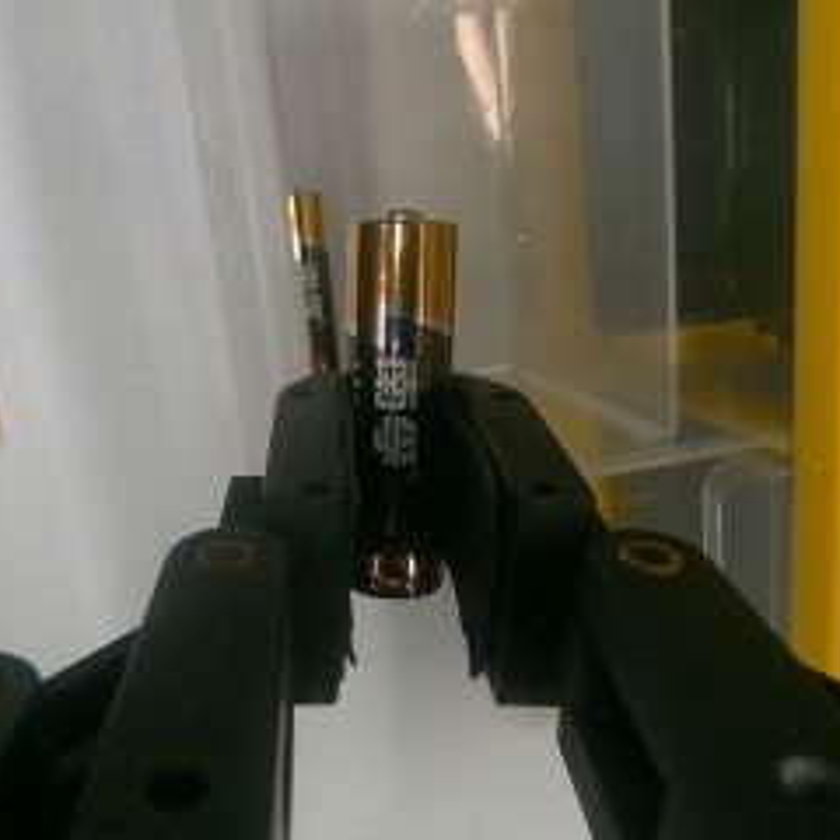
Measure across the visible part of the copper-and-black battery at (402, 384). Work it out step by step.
Actual size ≈ 5.4 cm
Edges: (402, 211), (402, 596)
Apparent size = 596 − 211 = 385 px
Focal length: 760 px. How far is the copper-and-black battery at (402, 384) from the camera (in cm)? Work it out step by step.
Depth = focal length × actual size ÷ apparent size = 760 × 5.4 ÷ 385 = 10.7 cm
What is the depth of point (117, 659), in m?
0.071
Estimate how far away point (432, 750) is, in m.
0.273
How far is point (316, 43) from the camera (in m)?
0.212
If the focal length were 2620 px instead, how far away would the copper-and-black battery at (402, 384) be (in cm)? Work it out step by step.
Depth = focal length × actual size ÷ apparent size = 2620 × 5.4 ÷ 385 = 36.7 cm
